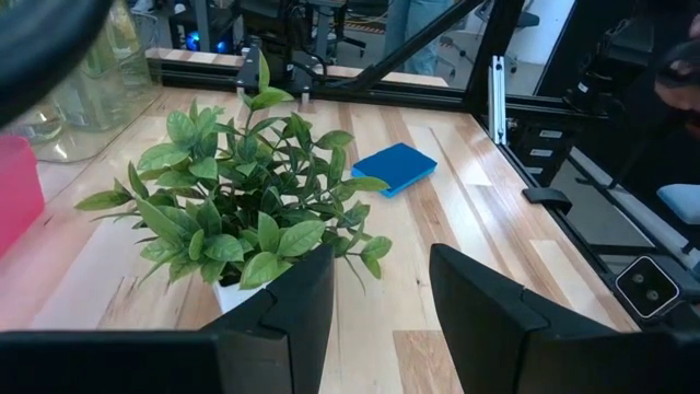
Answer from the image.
Input: Suppose the gripper grabbed at its current spot and missed the plant; from the camera's view, was the miss to the right or left of the plant?
Output: right
Input: Suppose the picture is rotated 270 degrees clockwise. Is the plant then in the top or bottom half?
Output: bottom
